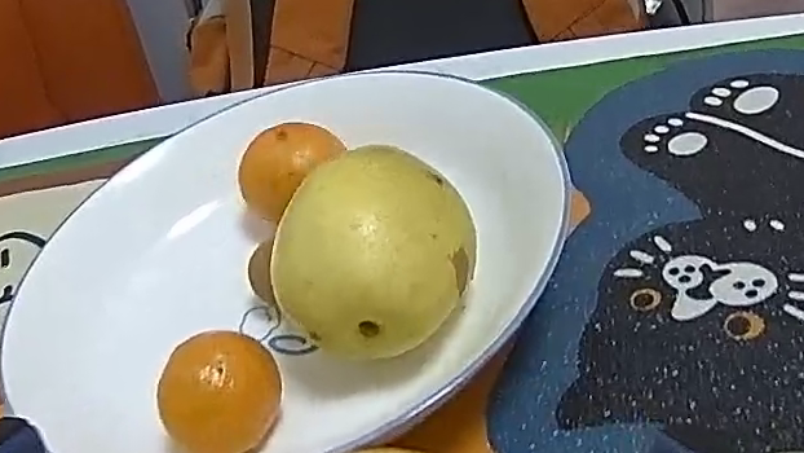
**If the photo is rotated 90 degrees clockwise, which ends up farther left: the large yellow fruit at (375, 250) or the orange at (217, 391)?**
the orange

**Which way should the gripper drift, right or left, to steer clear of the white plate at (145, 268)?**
right

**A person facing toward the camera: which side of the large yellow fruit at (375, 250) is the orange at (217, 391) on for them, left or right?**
right

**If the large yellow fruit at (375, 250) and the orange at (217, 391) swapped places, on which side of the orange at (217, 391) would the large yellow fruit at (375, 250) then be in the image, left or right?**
left

